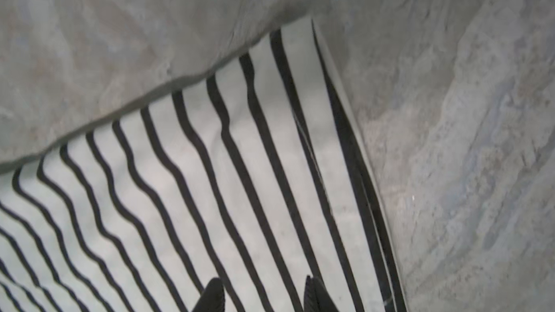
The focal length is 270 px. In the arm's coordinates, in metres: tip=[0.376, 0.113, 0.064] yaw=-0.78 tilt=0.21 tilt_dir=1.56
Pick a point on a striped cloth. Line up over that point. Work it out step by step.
Striped cloth: pixel (43, 276)
Going straight down, the gripper lands at: (273, 204)
Offset right in the image ≈ -0.159 m
Offset up in the image ≈ -0.065 m
Image right, in the arm's axes = (cos(yaw), sin(yaw)) = (cos(-0.78), sin(-0.78)) = (0.711, -0.703)
Image up, in the arm's axes = (-sin(yaw), cos(yaw)) = (0.703, 0.711)
Move = offset right × image right + offset up × image up = -0.159 × (0.711, -0.703) + (-0.065) × (0.703, 0.711) = (-0.159, 0.066) m
New position = tip + move = (0.376, 0.113) + (-0.159, 0.066) = (0.217, 0.179) m
Distance to move = √((-0.159)² + 0.066²) = 0.172 m
Lined up to begin with (within 0.02 m)? 0.172 ≥ 0.02, so no
